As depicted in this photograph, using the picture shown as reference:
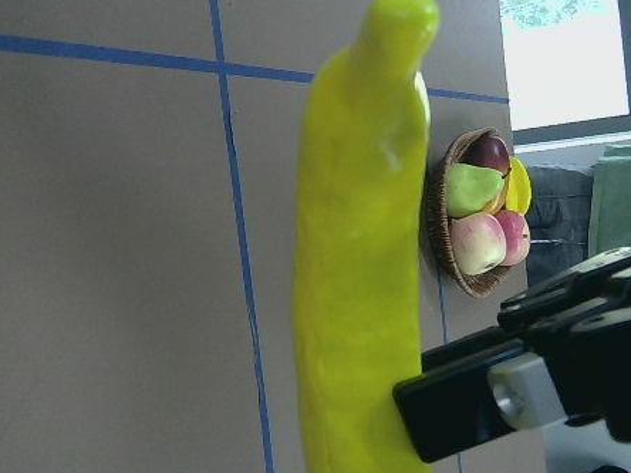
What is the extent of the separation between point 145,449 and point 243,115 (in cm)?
28.4

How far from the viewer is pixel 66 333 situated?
42.0cm

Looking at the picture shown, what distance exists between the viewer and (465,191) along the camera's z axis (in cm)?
85.8

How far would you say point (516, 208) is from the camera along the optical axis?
1.02 meters

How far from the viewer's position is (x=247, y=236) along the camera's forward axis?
1.887 ft

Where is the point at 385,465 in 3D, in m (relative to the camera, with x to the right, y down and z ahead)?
(0.019, 0.063, 0.183)

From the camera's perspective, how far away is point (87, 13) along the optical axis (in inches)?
17.55

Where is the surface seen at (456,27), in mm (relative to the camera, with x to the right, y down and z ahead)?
(219, -324, 1013)

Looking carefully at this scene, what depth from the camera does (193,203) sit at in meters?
0.52

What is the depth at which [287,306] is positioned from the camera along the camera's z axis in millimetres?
617

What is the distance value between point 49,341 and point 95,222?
84 millimetres

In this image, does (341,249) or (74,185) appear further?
(74,185)

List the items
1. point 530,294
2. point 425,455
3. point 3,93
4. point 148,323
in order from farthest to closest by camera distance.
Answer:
point 148,323
point 3,93
point 530,294
point 425,455

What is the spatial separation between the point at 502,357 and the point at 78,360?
32.7 centimetres

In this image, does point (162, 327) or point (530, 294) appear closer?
point (530, 294)

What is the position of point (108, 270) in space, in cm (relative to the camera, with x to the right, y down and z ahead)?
(-14.1, 2.3, 45.0)

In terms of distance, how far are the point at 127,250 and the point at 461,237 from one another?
0.52m

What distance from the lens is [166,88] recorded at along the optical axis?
503 mm

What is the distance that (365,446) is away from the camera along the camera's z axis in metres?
0.18

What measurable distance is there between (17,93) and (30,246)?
0.309ft

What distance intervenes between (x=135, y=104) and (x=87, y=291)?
0.461 feet

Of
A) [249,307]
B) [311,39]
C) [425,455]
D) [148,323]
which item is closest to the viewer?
[425,455]

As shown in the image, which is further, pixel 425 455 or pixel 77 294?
pixel 77 294
